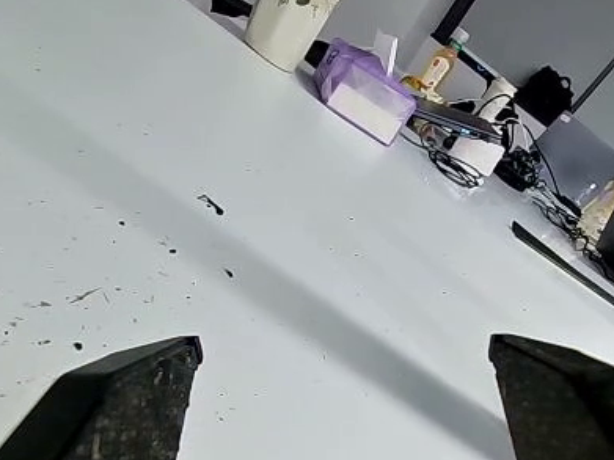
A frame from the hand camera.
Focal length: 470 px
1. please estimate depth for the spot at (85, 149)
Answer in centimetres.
21
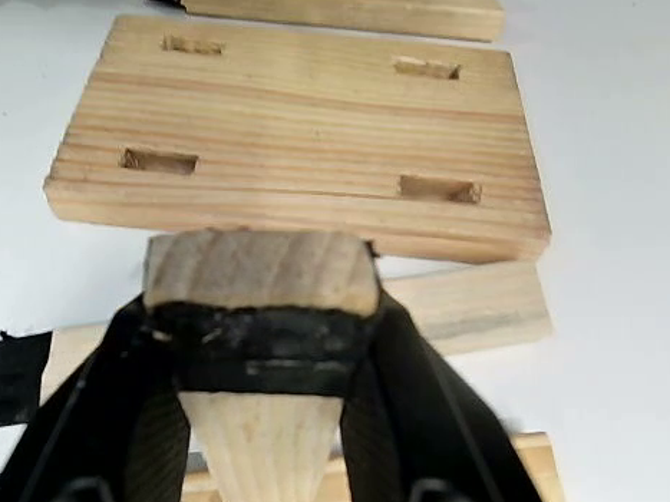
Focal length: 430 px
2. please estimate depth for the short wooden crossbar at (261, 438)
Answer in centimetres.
9
